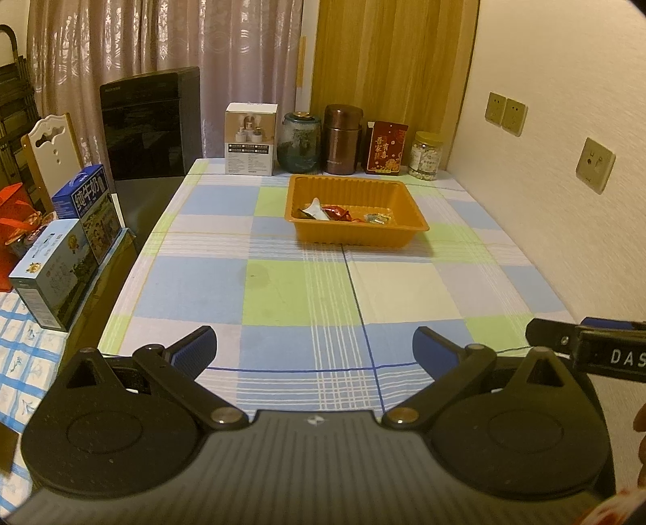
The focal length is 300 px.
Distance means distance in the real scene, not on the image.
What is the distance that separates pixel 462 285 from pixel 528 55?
632 millimetres

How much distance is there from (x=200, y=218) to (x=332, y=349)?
0.408 metres

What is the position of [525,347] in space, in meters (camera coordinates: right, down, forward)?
(0.354, 0.154, 0.404)

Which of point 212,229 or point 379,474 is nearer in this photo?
point 379,474

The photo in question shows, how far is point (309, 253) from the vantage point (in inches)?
22.07

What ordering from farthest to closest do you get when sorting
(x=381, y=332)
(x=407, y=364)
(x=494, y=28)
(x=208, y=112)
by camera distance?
(x=208, y=112) > (x=494, y=28) > (x=381, y=332) > (x=407, y=364)

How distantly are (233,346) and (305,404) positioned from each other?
0.125 meters

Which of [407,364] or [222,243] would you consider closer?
[407,364]

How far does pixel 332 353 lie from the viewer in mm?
392

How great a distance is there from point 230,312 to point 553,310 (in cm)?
61.7

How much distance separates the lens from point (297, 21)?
122.0cm

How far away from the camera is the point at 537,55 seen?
18.31 inches

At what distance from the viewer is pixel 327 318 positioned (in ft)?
1.450

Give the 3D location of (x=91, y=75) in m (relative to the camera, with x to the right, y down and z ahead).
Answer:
(-1.335, -1.076, 1.170)

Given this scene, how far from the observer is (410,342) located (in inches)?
16.27

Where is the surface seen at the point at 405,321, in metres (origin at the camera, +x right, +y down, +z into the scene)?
(0.138, 0.101, 0.445)

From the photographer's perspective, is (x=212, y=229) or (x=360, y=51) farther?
(x=360, y=51)

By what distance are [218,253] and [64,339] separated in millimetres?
565

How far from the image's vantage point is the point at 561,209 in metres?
0.499

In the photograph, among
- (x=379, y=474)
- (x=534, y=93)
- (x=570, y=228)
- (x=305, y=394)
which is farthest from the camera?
(x=534, y=93)

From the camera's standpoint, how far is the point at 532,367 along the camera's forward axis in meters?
0.067

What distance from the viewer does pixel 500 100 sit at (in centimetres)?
65.3

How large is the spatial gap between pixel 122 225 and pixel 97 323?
44.2 cm
